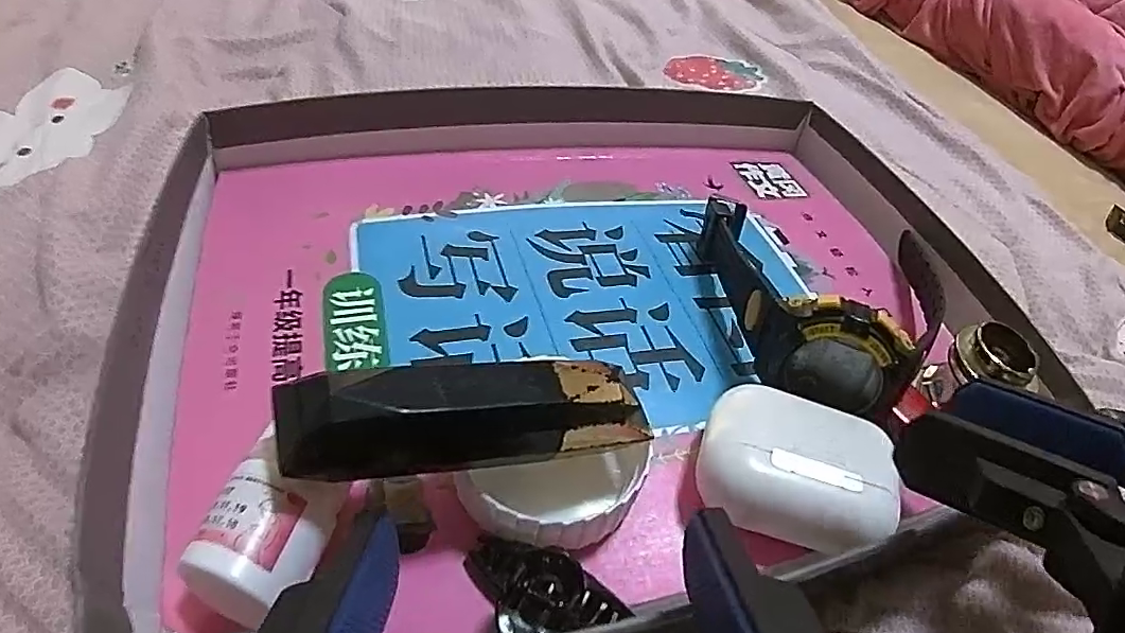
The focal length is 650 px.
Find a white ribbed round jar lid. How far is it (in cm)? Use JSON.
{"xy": [552, 488], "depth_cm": 14.8}
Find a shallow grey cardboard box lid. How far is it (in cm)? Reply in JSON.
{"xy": [213, 138], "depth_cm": 24.0}
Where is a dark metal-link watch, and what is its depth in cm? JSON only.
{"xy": [546, 585], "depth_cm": 14.1}
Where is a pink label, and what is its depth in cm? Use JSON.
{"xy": [245, 537], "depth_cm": 11.8}
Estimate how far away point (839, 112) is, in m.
0.388
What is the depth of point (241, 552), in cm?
11.6
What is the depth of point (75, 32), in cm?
34.7
